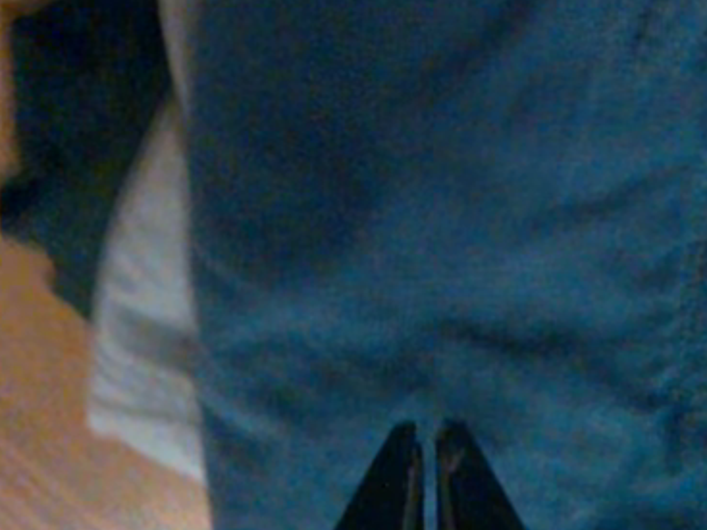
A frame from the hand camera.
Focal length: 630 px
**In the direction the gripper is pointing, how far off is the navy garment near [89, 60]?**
roughly 0.140m

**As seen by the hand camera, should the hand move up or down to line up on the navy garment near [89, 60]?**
up

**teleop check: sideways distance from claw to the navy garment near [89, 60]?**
left 0.115m

